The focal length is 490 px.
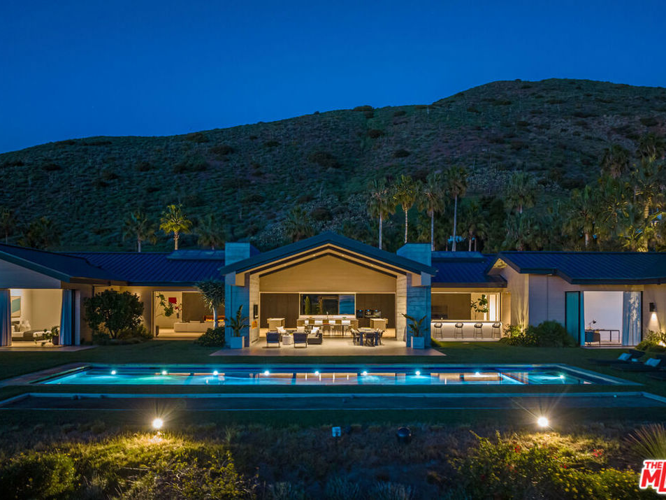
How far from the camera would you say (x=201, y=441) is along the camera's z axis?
24.3 ft

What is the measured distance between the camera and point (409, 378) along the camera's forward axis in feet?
44.0

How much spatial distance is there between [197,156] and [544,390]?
6631 cm

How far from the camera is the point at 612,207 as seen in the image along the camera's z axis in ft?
117

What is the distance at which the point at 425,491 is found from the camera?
6140 mm

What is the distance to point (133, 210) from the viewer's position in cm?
5424

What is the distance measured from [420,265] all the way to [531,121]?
2684 inches

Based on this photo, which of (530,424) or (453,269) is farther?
(453,269)

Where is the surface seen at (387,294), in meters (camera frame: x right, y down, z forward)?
(3.16, 2.59, 28.50)

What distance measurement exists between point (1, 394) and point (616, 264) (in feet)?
74.8

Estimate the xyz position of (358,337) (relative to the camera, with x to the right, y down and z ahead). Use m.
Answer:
(1.08, 3.65, 20.57)

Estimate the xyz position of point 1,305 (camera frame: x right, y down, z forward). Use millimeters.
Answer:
(-12870, 2141, 19249)

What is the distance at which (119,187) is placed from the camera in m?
61.0

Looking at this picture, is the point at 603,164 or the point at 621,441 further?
the point at 603,164

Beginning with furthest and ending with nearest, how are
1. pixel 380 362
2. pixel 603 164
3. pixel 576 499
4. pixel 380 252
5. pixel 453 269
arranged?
pixel 603 164, pixel 453 269, pixel 380 252, pixel 380 362, pixel 576 499

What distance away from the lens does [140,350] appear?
18.5m

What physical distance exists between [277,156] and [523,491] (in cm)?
6887

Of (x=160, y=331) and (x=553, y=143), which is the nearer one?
(x=160, y=331)

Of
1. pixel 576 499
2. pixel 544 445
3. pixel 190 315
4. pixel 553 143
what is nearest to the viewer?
pixel 576 499

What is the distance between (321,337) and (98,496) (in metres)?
14.2

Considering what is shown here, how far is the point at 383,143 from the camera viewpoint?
75296 mm

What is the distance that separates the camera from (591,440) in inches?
290

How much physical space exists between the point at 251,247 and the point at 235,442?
46.5 ft
